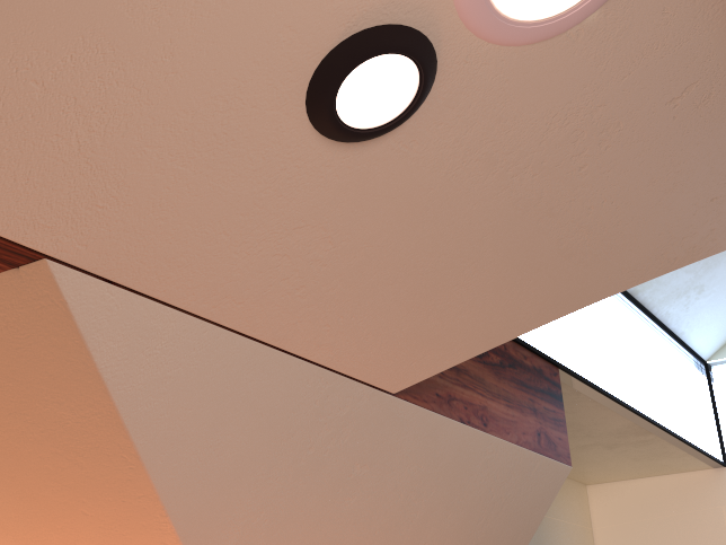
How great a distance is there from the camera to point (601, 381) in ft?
13.3

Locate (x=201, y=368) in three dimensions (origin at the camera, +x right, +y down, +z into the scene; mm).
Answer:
(-313, 185, 1920)

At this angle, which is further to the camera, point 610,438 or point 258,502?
point 610,438

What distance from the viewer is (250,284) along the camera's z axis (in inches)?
73.9

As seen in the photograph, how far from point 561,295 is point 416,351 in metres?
0.41

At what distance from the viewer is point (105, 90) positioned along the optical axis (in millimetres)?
1432

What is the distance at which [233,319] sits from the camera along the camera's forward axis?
1.92 metres

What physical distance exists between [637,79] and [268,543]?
1.30 m

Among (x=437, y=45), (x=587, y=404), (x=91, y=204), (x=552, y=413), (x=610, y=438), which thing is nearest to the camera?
(x=91, y=204)

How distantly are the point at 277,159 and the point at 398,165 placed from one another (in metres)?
0.26

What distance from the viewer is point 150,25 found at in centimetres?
140

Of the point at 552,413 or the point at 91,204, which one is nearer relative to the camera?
the point at 91,204

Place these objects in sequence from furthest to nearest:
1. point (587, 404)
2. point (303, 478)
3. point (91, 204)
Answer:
point (587, 404)
point (303, 478)
point (91, 204)

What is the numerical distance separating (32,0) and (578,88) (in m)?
1.04

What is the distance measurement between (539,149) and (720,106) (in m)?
0.46

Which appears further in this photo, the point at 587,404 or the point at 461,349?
the point at 587,404

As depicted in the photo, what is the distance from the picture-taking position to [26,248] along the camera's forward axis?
1559 millimetres

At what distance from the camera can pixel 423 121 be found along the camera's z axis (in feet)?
5.88

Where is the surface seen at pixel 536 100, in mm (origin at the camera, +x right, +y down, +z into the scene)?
(323, -318, 1892)

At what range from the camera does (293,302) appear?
6.49ft

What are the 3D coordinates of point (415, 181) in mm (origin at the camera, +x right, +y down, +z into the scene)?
(99, -171, 1898)

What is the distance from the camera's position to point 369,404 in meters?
2.37

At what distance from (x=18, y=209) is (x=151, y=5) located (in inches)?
14.5
